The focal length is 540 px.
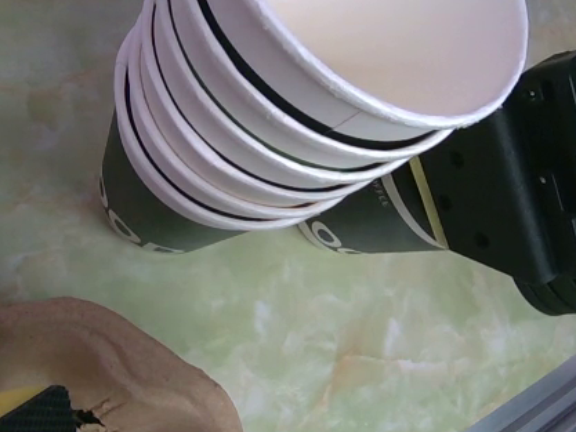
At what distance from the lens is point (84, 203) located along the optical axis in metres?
0.27

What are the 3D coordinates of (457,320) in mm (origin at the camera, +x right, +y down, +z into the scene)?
(114, 70, 357)

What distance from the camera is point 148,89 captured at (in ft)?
0.48

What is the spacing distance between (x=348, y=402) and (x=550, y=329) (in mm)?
190

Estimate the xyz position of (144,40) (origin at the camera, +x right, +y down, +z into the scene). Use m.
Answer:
(-0.038, -0.046, 0.145)

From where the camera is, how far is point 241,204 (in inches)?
6.33

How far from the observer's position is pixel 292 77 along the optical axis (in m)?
0.11

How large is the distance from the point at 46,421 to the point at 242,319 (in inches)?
7.73

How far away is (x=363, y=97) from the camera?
102mm

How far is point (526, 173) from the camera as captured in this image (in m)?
0.15

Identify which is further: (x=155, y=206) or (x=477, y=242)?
(x=155, y=206)

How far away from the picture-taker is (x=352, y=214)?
9.97 inches

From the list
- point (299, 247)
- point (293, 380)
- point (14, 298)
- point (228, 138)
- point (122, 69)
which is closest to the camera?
point (228, 138)

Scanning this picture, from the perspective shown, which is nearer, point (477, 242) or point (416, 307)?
point (477, 242)

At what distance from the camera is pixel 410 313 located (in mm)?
340

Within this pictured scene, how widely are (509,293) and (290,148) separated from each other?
1.026ft

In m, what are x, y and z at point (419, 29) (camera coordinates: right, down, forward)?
(0.041, -0.058, 0.164)

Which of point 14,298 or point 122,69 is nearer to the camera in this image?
point 122,69

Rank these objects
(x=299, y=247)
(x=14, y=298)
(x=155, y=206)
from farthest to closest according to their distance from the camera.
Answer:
(x=299, y=247) → (x=14, y=298) → (x=155, y=206)

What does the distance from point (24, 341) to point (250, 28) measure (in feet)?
0.42

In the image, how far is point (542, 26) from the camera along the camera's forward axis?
0.50 meters

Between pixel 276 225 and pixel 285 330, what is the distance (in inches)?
5.14

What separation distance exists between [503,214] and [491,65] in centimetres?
4.7
